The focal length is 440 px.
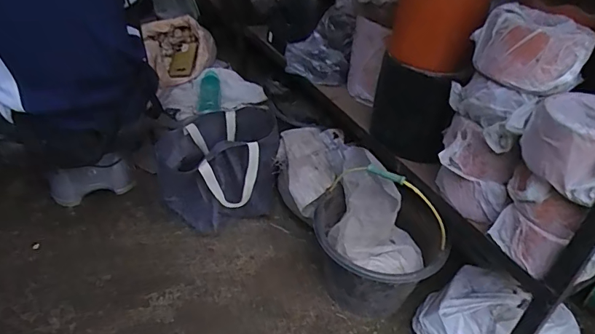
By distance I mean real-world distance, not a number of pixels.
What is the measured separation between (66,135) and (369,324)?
2.688ft

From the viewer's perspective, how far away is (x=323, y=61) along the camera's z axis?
1151 millimetres

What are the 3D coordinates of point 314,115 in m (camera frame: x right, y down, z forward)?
(0.049, -0.152, 1.279)

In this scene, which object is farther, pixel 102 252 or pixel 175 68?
pixel 175 68

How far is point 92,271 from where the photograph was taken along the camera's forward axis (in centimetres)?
112.8

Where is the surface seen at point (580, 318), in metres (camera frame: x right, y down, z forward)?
(0.662, 0.354, 1.016)

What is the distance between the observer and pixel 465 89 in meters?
0.725

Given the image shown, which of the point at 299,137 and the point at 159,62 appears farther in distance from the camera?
the point at 159,62

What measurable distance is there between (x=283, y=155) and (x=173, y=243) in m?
0.364

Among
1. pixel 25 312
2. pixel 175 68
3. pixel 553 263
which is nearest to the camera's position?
pixel 553 263

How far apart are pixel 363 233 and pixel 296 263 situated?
29.7 centimetres

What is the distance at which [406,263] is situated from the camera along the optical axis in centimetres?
93.9

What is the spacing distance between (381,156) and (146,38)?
104.3 centimetres

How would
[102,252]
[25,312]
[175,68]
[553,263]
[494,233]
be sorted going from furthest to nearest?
[175,68]
[102,252]
[25,312]
[494,233]
[553,263]

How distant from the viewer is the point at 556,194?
24.00 inches

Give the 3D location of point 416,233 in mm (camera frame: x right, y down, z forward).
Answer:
(263, 145, 959)

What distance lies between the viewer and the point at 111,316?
945 mm

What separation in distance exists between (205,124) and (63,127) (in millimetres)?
351

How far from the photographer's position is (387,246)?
3.068ft

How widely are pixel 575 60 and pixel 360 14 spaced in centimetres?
54.8

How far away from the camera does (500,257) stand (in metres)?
0.899

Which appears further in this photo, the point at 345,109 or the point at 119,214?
the point at 119,214

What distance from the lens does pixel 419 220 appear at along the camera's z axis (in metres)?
0.941
